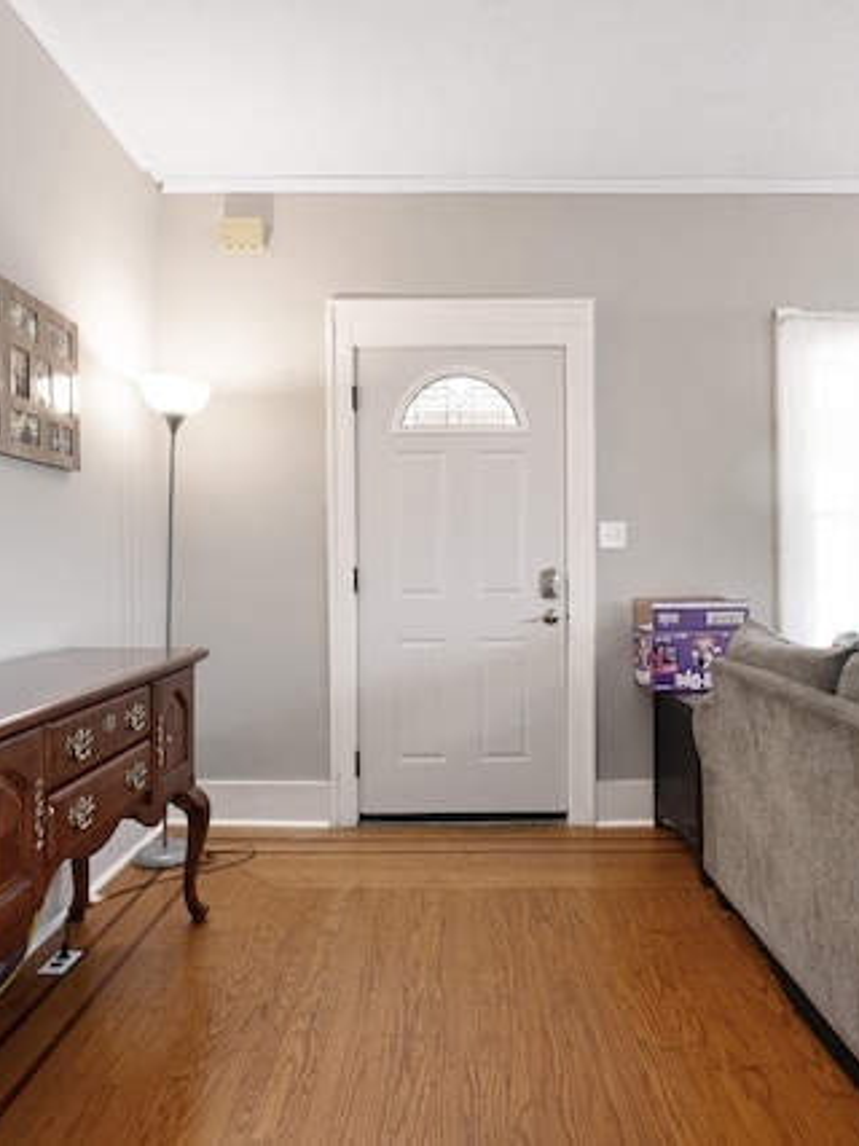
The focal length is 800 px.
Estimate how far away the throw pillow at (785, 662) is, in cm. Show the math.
Edge pixels: (728, 641), (842, 669)
True span: about 30.2 cm
Span in the image = sqrt((842 - 728)^2 + (669 - 641)^2) = 117 px
Depth = focal length * true span / span in the image = 800 * 30.2 / 117 = 206.5 cm
